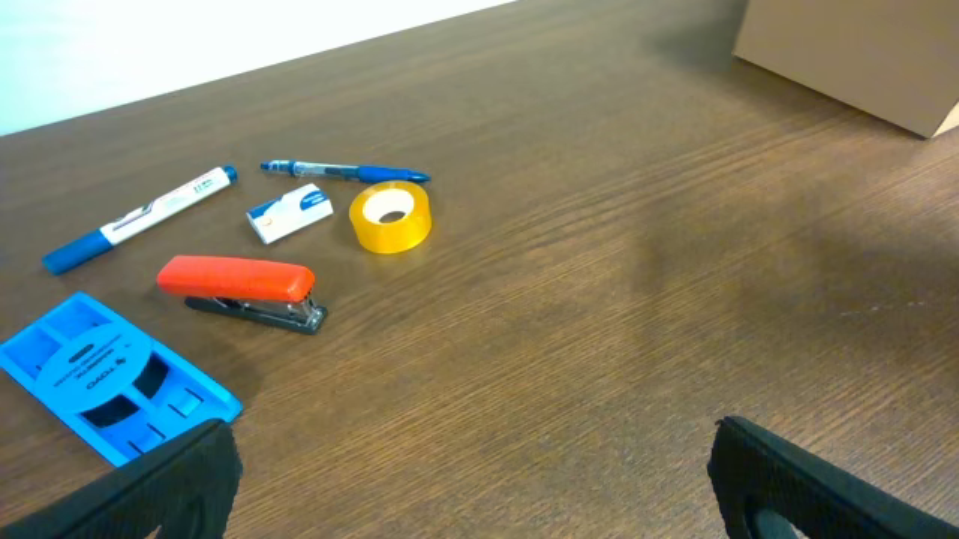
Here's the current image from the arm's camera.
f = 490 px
Operator: Does the right side of the frame lie nearer to the blue plastic case at x=128, y=394 than the left side does?
Robot: no
Operator: To push the tape roll toward the gripper, which side of it should your hand go on, left or right, as seen from the camera?
Robot: left
